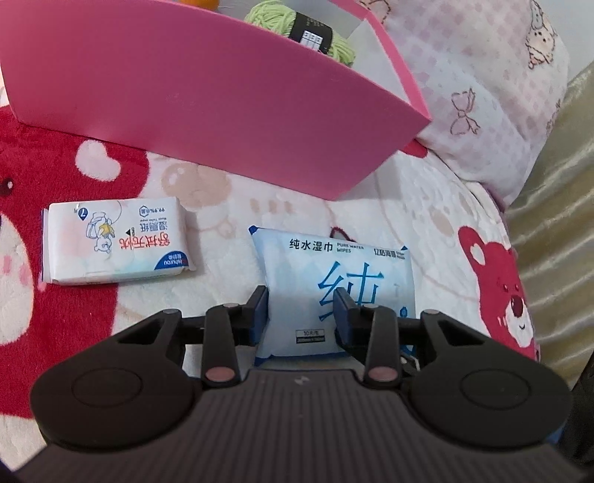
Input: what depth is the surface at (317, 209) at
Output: about 216 millimeters
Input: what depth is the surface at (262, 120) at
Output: about 149 millimeters
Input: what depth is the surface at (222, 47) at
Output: about 104 millimeters
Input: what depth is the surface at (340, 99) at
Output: about 135 millimeters
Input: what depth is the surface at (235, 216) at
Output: about 181 millimeters
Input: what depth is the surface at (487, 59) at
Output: about 277 millimeters
